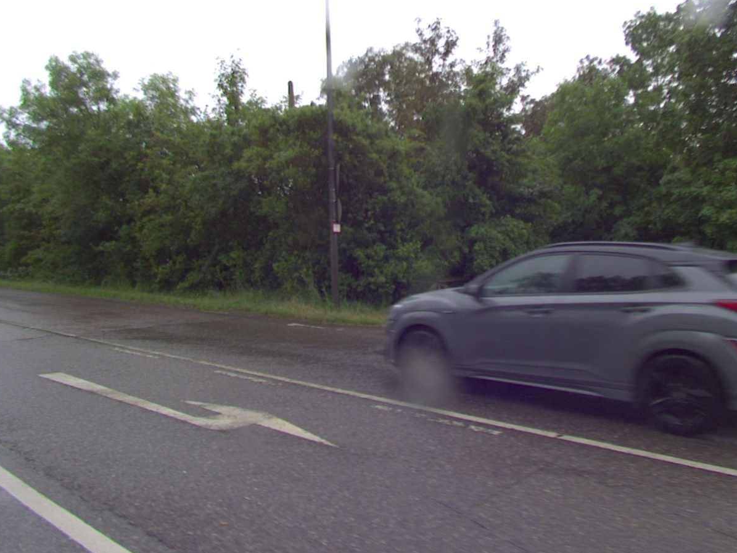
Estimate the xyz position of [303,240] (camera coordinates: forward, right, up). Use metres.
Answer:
(15.76, -1.66, 0.90)

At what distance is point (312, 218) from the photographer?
49.8 ft

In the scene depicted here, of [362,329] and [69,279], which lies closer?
[362,329]

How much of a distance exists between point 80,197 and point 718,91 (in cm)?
2319

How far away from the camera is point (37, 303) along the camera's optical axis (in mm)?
17330

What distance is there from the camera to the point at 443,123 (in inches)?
696

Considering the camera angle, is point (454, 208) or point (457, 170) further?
point (454, 208)

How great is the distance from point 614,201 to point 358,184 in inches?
549

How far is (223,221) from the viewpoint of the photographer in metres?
18.5

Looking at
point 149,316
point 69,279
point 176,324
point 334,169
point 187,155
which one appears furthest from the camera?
point 69,279

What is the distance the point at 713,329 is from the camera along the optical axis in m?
4.62

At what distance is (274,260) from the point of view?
1794 centimetres

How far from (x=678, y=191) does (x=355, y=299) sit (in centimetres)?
1478

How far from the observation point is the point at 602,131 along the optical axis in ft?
83.1

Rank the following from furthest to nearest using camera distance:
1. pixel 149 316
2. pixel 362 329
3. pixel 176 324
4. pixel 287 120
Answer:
pixel 287 120 → pixel 149 316 → pixel 176 324 → pixel 362 329

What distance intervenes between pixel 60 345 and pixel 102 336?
0.97 m

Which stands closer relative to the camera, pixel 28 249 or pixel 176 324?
pixel 176 324

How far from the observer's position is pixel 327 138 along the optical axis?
14440 millimetres

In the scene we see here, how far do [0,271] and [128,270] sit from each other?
11.1 m

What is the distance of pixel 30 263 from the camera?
3287 cm

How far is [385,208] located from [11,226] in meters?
25.9

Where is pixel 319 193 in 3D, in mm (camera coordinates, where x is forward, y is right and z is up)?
(17069, -1337, 2254)

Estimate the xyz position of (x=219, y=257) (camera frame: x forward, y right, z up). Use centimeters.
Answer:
(2102, -501, 64)
